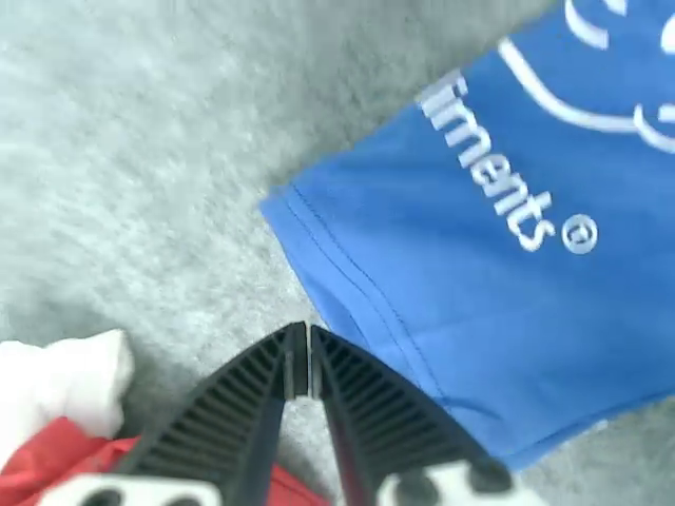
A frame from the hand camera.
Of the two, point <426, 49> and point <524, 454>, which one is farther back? point <524, 454>
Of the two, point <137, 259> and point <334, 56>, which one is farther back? point <137, 259>
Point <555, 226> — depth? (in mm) 194 mm
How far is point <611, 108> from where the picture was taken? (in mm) 181 mm
